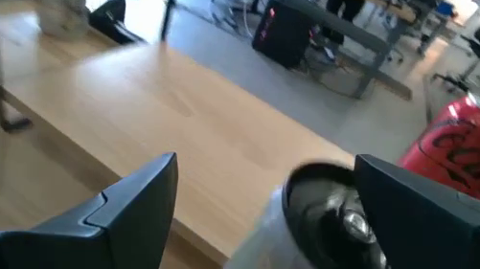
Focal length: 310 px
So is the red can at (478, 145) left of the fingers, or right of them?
right

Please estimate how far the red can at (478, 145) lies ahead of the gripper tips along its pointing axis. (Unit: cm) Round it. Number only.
10

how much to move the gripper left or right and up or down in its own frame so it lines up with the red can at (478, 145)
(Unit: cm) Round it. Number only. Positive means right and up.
16, -4

